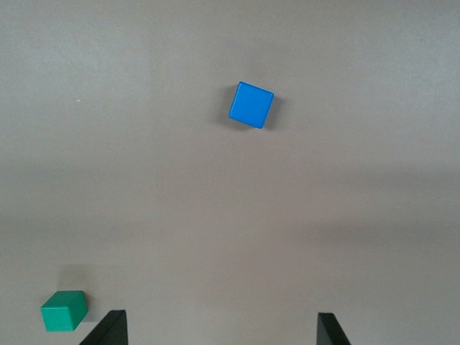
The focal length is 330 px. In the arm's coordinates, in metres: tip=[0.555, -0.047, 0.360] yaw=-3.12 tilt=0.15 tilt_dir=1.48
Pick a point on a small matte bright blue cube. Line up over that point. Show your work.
Small matte bright blue cube: at (253, 101)
Spot straight below the gripper: (241, 178)
Gap right in the picture ≈ 0.020 m
Gap up in the picture ≈ 0.117 m
Picture right, in the arm's axes = (cos(yaw), sin(yaw)) = (cos(-3.12), sin(-3.12)) = (-1.000, -0.022)
Picture up, in the arm's axes = (-sin(yaw), cos(yaw)) = (0.022, -1.000)
Move = gap right * picture right + gap up * picture up = 0.020 * (-1.000, -0.022) + 0.117 * (0.022, -1.000) = (-0.017, -0.117) m
Goal = tip + move = (0.555, -0.047) + (-0.017, -0.117) = (0.538, -0.164) m
Distance to move = sqrt((-0.017)^2 + (-0.117)^2) = 0.118 m
Lined up before the move (within 0.02 m)? 0.118 >= 0.02, so no
